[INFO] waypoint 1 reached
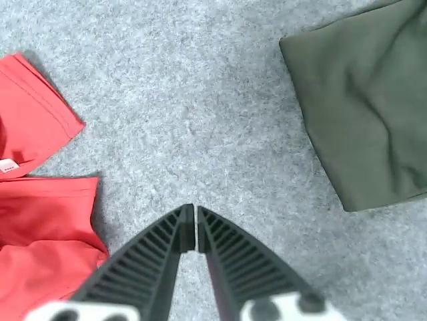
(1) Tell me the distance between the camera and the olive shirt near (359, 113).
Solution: 25.8 centimetres
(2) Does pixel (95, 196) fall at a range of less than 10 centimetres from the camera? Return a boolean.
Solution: false
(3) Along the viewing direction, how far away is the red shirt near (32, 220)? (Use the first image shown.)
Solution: 28.4 centimetres
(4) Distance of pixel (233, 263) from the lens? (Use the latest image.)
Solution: 9.4 centimetres
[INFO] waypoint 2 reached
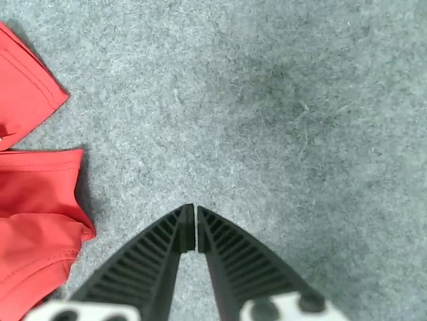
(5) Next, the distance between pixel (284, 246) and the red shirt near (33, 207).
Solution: 22.1 centimetres
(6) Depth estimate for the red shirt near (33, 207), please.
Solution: 26.8 centimetres
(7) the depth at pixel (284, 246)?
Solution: 25.3 centimetres
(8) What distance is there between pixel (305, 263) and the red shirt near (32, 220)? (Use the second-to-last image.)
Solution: 25.3 centimetres
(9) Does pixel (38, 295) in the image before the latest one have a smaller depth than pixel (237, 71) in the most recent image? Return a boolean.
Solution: true
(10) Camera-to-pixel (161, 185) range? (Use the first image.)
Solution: 27.7 centimetres
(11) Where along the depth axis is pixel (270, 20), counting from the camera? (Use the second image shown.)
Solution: 25.3 centimetres
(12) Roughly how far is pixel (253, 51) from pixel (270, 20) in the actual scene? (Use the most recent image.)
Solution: 2.9 centimetres
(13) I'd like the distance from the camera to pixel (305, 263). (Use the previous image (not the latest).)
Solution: 26.3 centimetres
